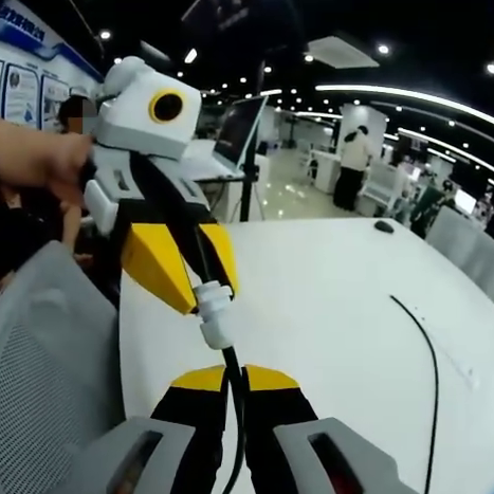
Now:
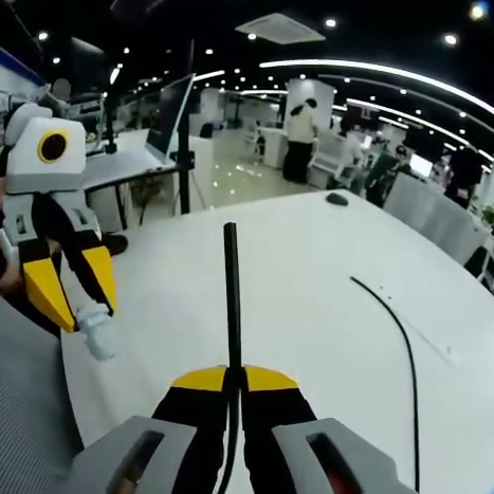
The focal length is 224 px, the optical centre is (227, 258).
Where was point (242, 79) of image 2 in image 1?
[298, 100]
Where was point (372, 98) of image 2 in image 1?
[422, 129]
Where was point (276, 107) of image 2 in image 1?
[330, 131]
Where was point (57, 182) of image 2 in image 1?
moved
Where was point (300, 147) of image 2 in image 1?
[352, 174]
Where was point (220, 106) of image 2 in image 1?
[276, 125]
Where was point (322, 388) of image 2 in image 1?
[357, 384]
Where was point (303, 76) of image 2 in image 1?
[357, 102]
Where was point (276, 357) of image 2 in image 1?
[321, 351]
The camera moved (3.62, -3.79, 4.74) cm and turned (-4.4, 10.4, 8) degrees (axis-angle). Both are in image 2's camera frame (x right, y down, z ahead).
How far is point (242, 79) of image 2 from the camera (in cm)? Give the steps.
In image 1: (298, 100)
Lens distortion: too large to triangulate
Depth by eye ≈ 461.2 cm
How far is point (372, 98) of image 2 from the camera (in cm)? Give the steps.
In image 1: (422, 129)
Lens distortion: too large to triangulate
Depth by eye ≈ 380.9 cm
